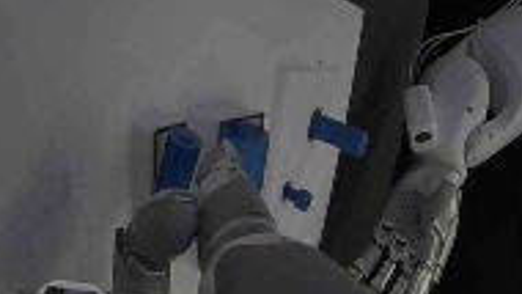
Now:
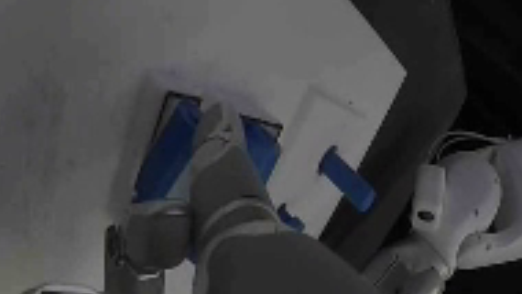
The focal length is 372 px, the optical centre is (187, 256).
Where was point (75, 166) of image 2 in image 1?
[95, 231]
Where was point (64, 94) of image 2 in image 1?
[69, 175]
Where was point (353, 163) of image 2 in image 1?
[339, 116]
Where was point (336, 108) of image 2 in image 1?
[309, 74]
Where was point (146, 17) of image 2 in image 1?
[119, 78]
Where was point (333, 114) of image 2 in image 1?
[308, 80]
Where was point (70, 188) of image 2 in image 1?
[95, 252]
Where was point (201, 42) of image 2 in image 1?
[172, 76]
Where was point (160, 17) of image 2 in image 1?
[131, 72]
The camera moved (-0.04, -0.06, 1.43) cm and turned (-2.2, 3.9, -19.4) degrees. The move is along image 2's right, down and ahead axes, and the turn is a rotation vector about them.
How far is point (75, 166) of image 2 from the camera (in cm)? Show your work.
In image 1: (95, 231)
Lens distortion: too large to triangulate
Depth by eye ≈ 15.0 cm
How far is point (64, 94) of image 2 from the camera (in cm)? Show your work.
In image 1: (69, 175)
Lens distortion: too large to triangulate
Depth by eye ≈ 12.8 cm
